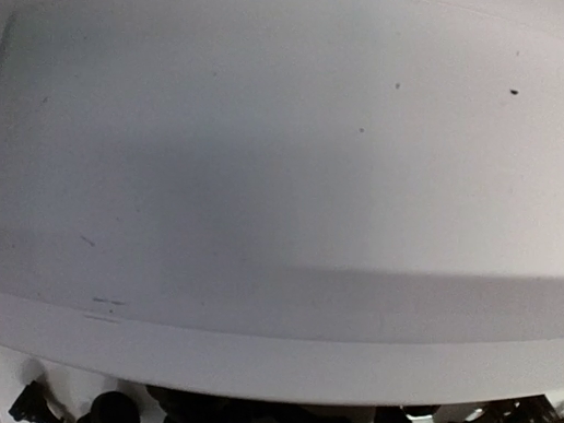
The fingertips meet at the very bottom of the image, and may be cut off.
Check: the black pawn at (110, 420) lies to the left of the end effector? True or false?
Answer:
true
